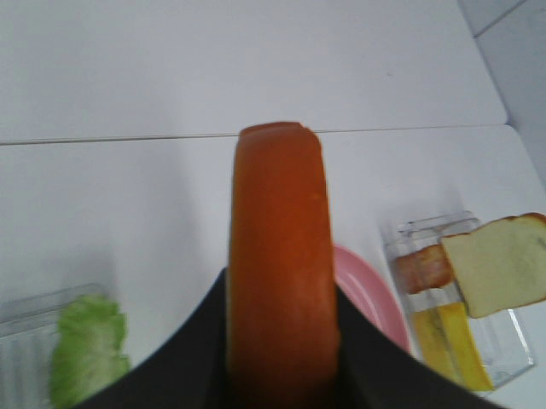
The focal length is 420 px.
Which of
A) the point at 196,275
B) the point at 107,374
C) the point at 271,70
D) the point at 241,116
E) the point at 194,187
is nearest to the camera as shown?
the point at 107,374

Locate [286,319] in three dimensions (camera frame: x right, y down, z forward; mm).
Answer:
(3, 22, 70)

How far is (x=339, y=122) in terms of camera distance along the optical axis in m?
0.57

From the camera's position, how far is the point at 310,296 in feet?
0.23

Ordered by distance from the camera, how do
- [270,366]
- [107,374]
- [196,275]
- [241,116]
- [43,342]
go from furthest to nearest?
[241,116], [196,275], [43,342], [107,374], [270,366]

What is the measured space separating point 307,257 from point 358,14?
2.236ft

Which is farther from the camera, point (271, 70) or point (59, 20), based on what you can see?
point (271, 70)

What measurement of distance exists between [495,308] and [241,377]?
20.96 inches

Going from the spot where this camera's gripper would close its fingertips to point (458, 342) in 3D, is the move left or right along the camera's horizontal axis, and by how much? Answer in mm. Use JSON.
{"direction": "right", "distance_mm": 192}

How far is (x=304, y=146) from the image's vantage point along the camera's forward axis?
0.08 metres

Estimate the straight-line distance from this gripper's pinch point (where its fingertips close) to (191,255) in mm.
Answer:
300

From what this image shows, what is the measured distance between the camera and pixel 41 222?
0.36 meters

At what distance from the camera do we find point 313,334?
0.231ft

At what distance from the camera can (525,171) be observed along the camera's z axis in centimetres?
73.2

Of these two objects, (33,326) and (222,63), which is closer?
(33,326)

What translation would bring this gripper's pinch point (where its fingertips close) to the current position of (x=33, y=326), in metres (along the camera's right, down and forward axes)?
(-0.184, 0.078, 0.209)

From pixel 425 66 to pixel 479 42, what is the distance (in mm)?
195

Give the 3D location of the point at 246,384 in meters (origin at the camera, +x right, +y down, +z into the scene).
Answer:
(-0.004, 0.033, 0.071)

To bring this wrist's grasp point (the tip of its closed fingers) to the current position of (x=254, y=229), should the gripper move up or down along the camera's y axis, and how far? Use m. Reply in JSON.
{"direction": "up", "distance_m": 0.024}

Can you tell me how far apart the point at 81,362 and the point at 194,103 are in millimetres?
279

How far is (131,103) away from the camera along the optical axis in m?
0.44

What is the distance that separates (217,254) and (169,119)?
15.3cm

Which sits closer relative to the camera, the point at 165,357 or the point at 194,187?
the point at 165,357

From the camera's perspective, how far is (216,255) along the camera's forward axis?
0.42 m

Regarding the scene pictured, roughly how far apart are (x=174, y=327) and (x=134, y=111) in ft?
0.72

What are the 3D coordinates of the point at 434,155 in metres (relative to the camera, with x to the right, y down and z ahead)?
(0.246, -0.046, 0.636)

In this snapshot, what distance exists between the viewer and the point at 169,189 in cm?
42.3
